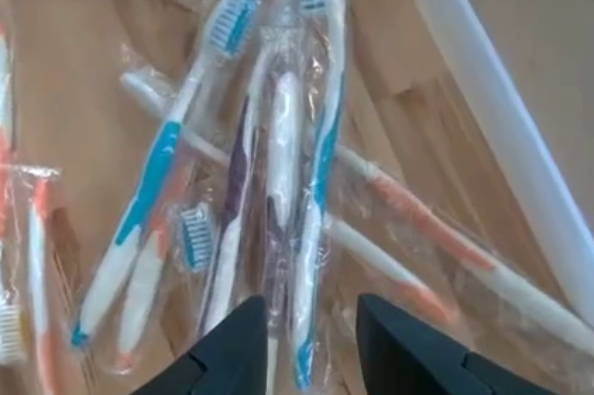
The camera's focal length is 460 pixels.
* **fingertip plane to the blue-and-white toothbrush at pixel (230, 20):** 10.6 centimeters.
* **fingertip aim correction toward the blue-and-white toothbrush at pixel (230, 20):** Left 2.9 centimeters and up 7.1 centimeters.
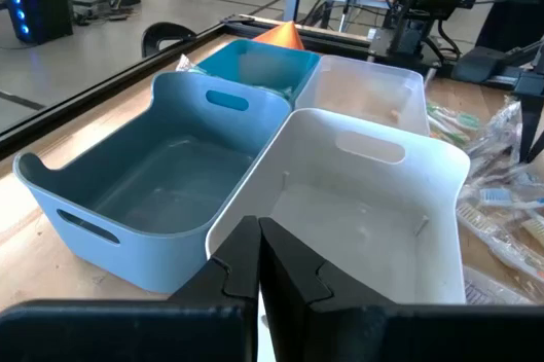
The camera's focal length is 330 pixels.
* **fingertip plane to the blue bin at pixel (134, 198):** 18.3 centimeters.
